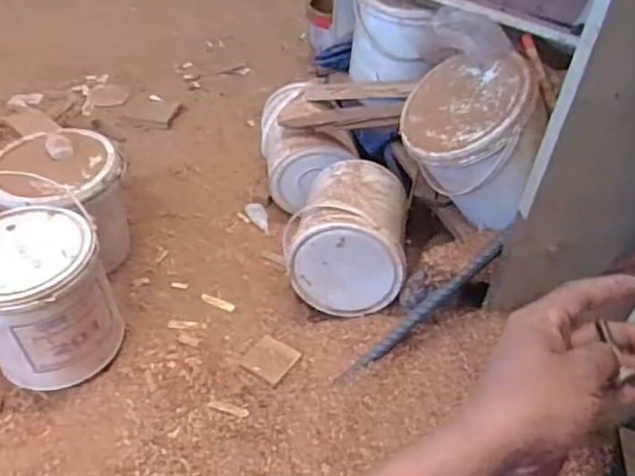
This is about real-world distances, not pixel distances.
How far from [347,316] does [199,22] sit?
139.0 cm

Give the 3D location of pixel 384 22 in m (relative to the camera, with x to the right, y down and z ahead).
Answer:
(0.113, -0.364, 0.992)

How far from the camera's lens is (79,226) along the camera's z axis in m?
0.828

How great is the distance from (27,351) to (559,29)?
2.832ft

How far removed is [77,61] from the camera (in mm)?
1763

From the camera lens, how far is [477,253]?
0.782 metres

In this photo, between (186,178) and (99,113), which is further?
(99,113)

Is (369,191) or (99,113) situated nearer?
(369,191)

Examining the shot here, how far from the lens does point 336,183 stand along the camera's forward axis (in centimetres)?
96.1

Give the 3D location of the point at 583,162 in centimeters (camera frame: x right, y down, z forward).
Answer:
(40.9, -11.7, 88.3)

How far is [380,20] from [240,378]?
0.629m

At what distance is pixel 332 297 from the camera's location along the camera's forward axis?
933mm

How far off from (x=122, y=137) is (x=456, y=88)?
89.3cm

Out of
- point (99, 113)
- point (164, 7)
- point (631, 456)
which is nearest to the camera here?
point (631, 456)

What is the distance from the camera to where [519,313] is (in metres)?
0.325

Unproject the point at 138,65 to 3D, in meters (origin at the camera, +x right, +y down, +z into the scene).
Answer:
(-0.513, -0.496, 1.728)

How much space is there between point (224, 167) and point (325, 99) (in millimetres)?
312

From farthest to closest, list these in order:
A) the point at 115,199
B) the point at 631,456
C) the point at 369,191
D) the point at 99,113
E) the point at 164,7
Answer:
1. the point at 164,7
2. the point at 99,113
3. the point at 115,199
4. the point at 369,191
5. the point at 631,456

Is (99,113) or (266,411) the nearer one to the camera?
(266,411)

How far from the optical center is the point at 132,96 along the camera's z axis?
154.3 cm

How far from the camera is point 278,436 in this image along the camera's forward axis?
2.685 feet

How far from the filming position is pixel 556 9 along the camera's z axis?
844mm

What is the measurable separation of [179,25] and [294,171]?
1112mm
